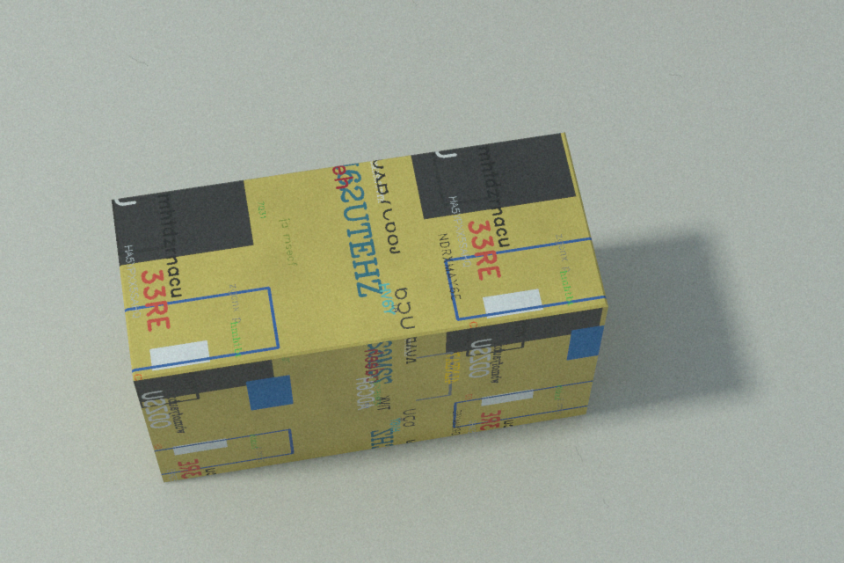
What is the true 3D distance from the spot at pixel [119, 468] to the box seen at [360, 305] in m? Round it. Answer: 0.13 m.
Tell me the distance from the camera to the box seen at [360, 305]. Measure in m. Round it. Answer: 0.64 m.
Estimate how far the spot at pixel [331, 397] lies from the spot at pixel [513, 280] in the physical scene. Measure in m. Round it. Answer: 0.08 m.
